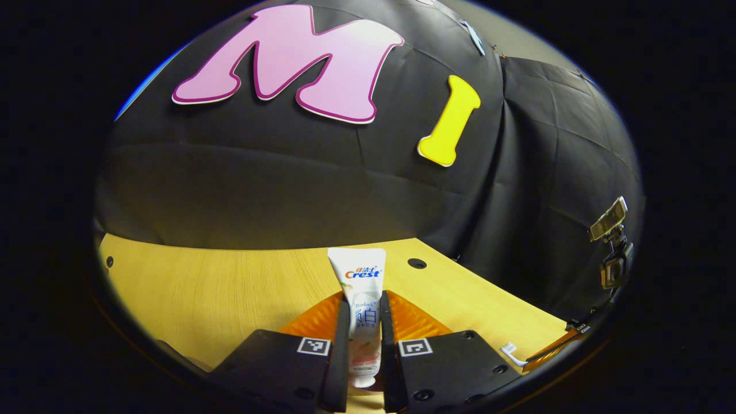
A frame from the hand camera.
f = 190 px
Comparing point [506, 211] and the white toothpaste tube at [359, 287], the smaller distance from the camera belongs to the white toothpaste tube at [359, 287].
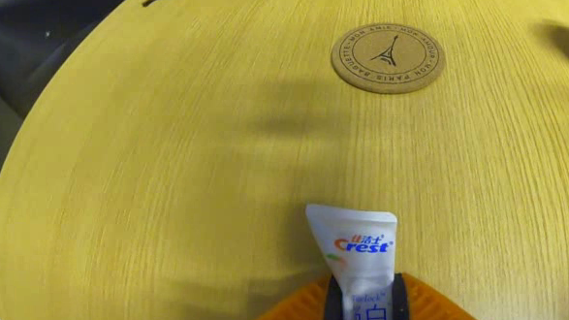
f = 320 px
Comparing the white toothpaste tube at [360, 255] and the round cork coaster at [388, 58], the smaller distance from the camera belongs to the white toothpaste tube.
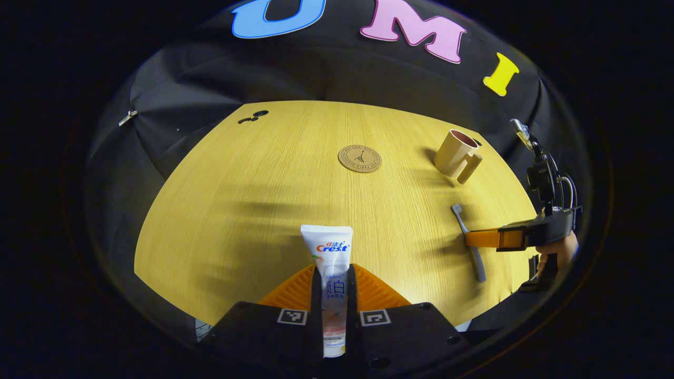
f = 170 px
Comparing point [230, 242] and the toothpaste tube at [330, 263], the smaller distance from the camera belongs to the toothpaste tube at [330, 263].
